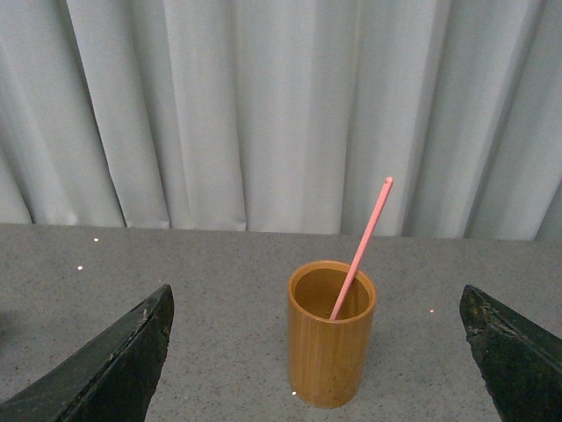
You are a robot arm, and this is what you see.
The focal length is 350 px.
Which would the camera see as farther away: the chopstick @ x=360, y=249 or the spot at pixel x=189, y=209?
The spot at pixel x=189, y=209, by depth.
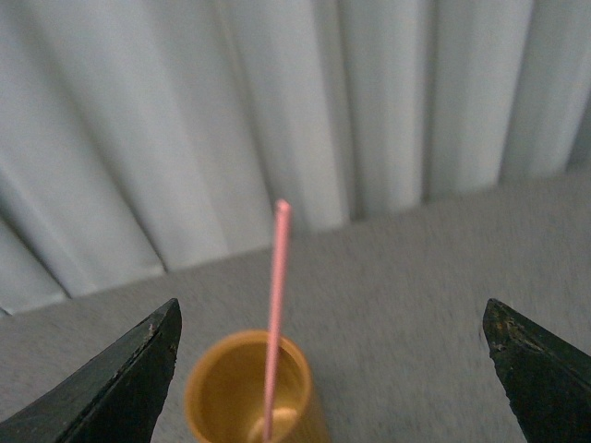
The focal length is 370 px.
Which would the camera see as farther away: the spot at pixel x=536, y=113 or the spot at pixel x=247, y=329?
The spot at pixel x=536, y=113, by depth.
